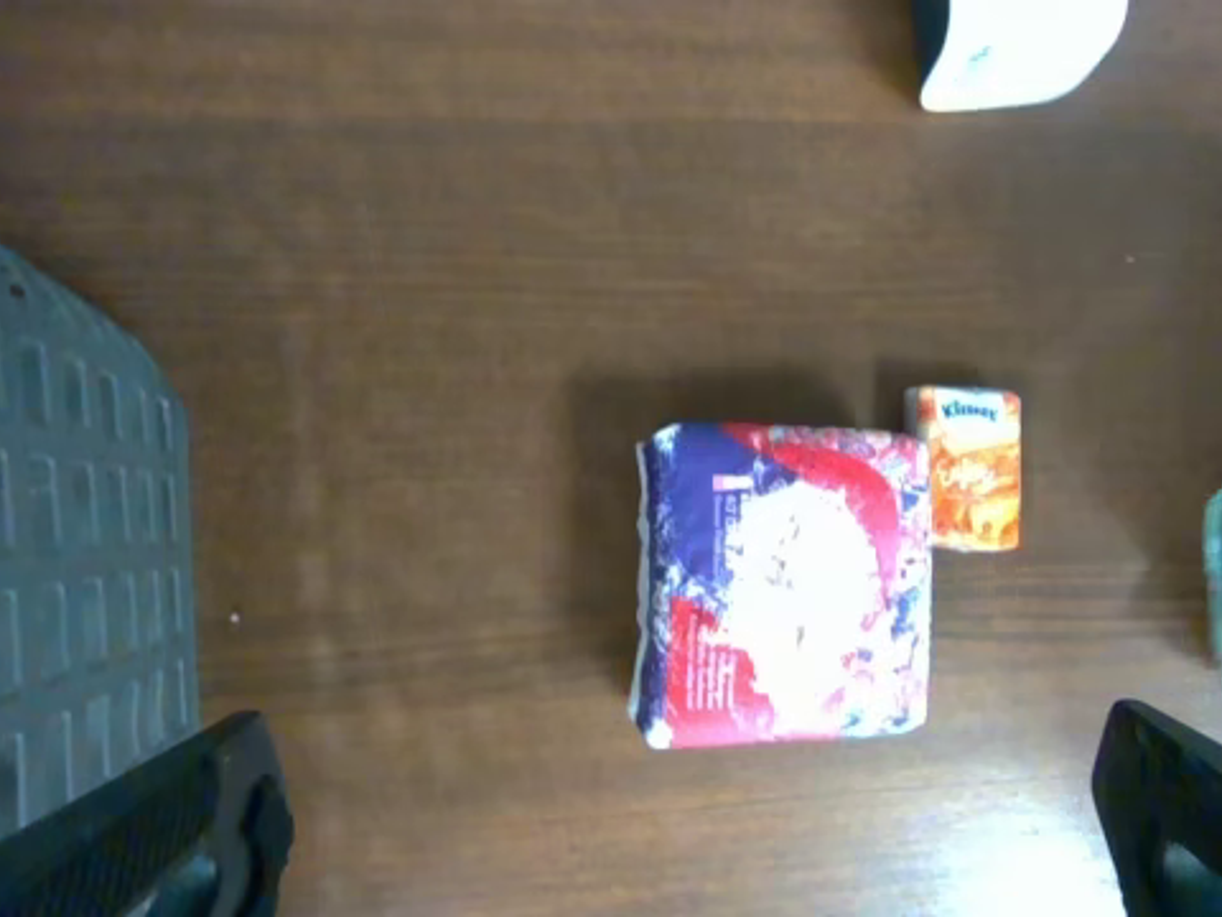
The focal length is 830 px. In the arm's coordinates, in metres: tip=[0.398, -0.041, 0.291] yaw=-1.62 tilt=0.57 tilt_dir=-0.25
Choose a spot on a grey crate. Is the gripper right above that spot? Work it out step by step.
Grey crate: pixel (39, 689)
Going straight down, the gripper lands at: (611, 596)
Gap right in the image ≈ -0.163 m
Gap up in the image ≈ -0.018 m
Image right, in the arm's axes = (cos(yaw), sin(yaw)) = (cos(-1.62), sin(-1.62)) = (-0.049, -0.999)
Image up, in the arm's axes = (-sin(yaw), cos(yaw)) = (0.999, -0.049)
Move = gap right · image right + gap up · image up = -0.163 · (-0.049, -0.999) + (-0.018) · (0.999, -0.049) = (-0.010, 0.164) m
New position = tip + move = (0.398, -0.041) + (-0.010, 0.164) = (0.388, 0.123) m
Distance to move = √((-0.010)² + 0.164²) = 0.164 m
Lined up (within 0.02 m)? 0.164 ≥ 0.02, so no
